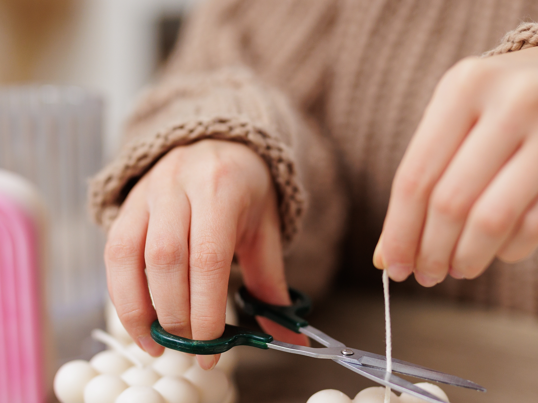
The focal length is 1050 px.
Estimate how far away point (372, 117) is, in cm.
68.7
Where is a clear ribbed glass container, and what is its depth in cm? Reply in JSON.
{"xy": [61, 181], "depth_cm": 65.7}
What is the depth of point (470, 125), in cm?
36.4
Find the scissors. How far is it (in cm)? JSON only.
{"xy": [325, 352], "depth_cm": 42.6}
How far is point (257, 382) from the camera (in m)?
0.57
